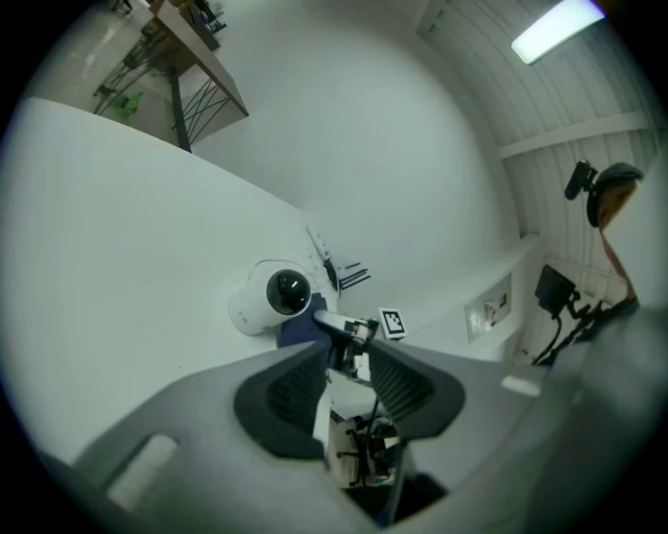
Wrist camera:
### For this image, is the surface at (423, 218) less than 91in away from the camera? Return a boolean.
true

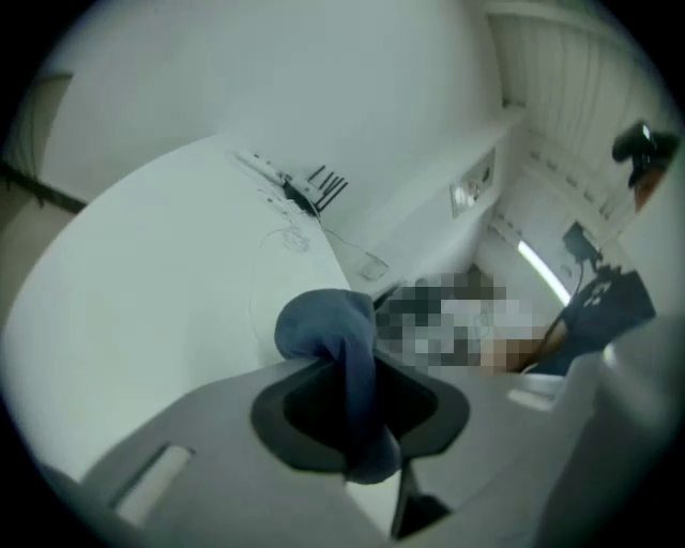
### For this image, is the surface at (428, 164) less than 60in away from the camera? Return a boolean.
true

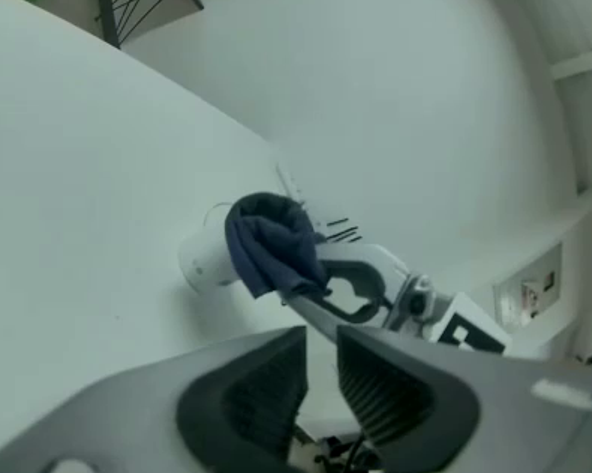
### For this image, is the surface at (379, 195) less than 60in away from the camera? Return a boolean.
true

